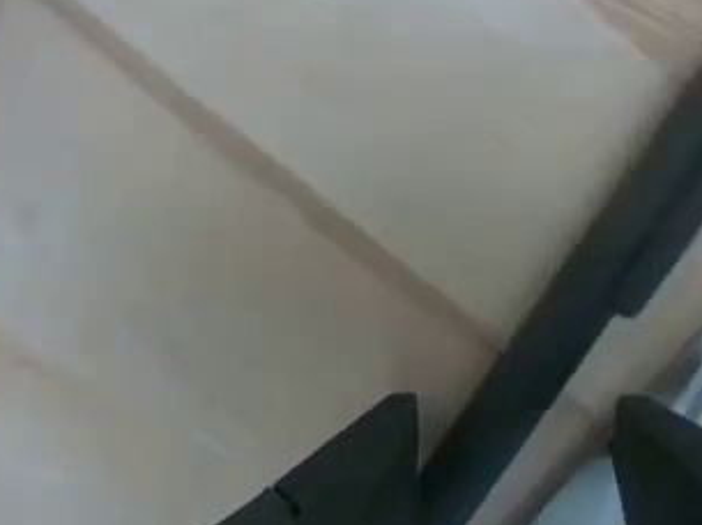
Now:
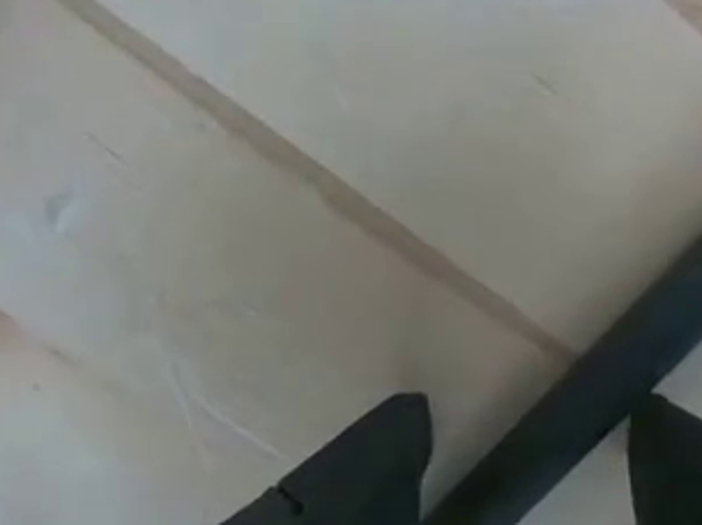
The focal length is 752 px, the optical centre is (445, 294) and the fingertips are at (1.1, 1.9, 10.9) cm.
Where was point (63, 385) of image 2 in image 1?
[31, 393]
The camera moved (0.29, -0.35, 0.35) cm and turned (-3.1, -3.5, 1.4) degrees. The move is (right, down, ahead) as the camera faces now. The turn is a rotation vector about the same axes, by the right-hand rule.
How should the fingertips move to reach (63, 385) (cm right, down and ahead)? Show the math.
Match in image 1: (31, 393)
Lens distortion: small
With the camera's turn undone = (31, 393) rotated by (3.1, 3.5, -1.4) degrees = (93, 359)
Shift in x = 93 - 63 = 30 px
Pixels from centre = 93 - 445 = -352 px
Depth = (focal length × move right - pixels from centre × move ahead) / shift = (752 × 0.29 - (-352) × 0.35) / 30 = (218.08 - (-123.2)) / 30 = 341.28 / 30 = 11.4 cm
Right of the camera = (x - centre x) × depth / focal length = (63 - 445) × 11.4 / 752 = -5.8 cm
Down from the camera = (y - centre y) × depth / focal length = (385 - 294) × 11.4 / 752 = 1.4 cm
From the fingertips = (right, down, depth) - fingertips = (-5.8, 1.4, 11.4) - (1.1, 1.9, 10.9) = (-6.9, -0.5, 0.5) cm
Between the fingers? no
